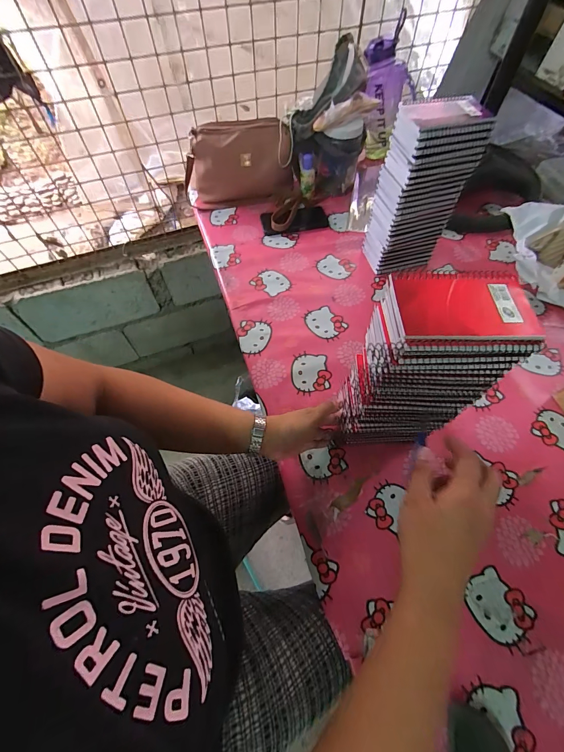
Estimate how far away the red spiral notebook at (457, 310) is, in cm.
31.7
